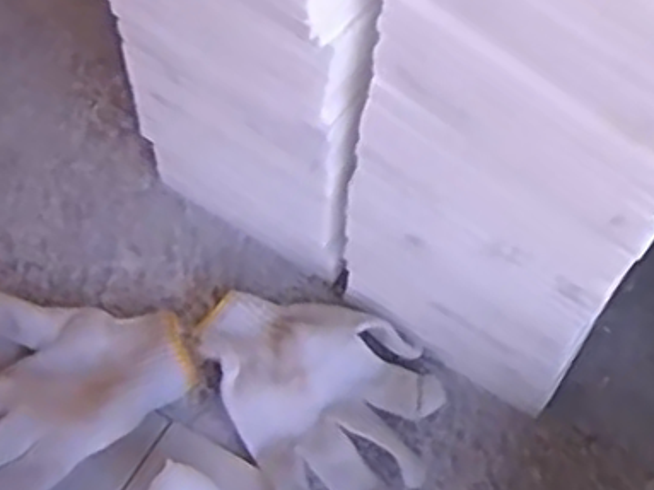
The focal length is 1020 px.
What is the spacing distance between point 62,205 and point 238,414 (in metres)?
0.218

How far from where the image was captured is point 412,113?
19.41 inches

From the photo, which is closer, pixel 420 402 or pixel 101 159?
pixel 420 402

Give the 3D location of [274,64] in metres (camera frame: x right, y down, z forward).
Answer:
(-0.027, -0.091, 0.517)

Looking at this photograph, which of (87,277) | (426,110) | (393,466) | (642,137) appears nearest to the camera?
(642,137)

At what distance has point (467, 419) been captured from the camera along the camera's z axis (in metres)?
0.660

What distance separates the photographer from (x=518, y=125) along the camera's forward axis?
17.57 inches

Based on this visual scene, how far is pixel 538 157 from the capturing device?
1.491 ft

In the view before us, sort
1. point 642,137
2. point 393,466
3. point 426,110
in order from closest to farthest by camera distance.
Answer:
point 642,137 < point 426,110 < point 393,466

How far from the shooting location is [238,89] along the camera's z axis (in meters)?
0.570

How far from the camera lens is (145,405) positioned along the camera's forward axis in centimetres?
63.4

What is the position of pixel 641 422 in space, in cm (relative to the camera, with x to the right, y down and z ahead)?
(21.0, 11.9, 67.4)

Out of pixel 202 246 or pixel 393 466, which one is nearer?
pixel 393 466

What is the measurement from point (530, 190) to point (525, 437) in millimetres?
235

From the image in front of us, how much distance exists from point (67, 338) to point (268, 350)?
0.432 feet

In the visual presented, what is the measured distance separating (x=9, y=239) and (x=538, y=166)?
0.414 meters

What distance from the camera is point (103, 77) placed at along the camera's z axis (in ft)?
2.609

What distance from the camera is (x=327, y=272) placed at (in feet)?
2.285

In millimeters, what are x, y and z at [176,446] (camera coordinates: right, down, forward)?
(-96, 128, 643)

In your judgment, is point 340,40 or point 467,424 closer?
point 340,40

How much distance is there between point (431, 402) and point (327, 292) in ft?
0.361

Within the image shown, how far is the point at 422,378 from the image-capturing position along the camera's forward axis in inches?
25.90

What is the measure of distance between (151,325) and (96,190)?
14.0 cm
